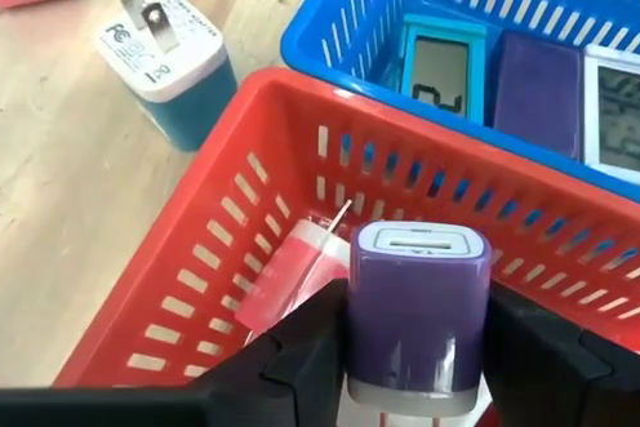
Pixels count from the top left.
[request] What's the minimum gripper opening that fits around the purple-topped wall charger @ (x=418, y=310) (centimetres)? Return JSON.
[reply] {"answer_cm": 2.7}
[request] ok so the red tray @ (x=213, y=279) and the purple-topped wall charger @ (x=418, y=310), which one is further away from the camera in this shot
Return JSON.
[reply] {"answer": "red tray"}
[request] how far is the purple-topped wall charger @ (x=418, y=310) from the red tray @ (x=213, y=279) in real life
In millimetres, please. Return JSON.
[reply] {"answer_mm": 59}
